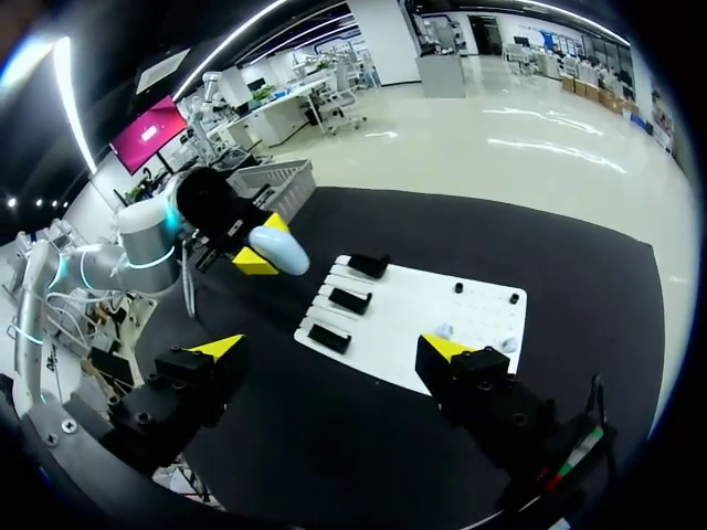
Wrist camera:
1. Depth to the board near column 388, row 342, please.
About 0.27 m.
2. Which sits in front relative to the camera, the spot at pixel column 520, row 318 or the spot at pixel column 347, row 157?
The spot at pixel column 520, row 318.
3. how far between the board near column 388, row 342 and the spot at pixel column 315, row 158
About 2.79 m.
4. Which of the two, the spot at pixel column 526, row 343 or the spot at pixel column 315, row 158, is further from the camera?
The spot at pixel column 315, row 158.
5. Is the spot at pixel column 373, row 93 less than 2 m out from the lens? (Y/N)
N.
